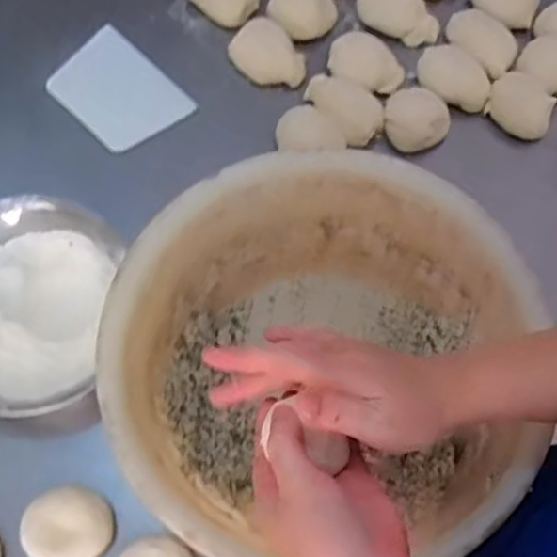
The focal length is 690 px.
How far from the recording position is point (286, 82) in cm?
74.5

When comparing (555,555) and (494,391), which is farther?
(494,391)

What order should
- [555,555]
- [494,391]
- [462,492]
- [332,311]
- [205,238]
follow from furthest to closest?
[332,311], [205,238], [462,492], [494,391], [555,555]

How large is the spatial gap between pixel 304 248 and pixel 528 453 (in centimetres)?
27.9

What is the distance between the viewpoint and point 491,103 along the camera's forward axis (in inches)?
28.36

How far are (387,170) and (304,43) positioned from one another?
258 millimetres

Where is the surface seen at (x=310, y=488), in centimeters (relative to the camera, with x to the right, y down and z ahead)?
(1.8, 11.3, 36.0)

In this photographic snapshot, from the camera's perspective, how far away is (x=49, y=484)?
593 millimetres

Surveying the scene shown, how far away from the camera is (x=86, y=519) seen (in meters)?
0.55

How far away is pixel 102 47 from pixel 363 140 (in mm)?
285

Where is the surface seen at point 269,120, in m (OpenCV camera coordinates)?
(-0.007, -0.159, 0.745)

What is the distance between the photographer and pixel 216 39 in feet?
2.53

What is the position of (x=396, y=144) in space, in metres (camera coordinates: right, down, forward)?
(0.120, -0.132, 0.714)

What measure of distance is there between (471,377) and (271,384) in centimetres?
12.2

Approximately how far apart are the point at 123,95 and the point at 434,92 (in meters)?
0.31

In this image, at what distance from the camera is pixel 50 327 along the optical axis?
60.5 cm

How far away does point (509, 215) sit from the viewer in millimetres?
744

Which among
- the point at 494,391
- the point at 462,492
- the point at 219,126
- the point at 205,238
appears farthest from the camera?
the point at 219,126

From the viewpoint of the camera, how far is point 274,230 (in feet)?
2.02

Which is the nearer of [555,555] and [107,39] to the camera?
[555,555]

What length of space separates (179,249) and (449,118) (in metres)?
0.32

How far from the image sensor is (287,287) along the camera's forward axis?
25.44 inches

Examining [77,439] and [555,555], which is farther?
[77,439]
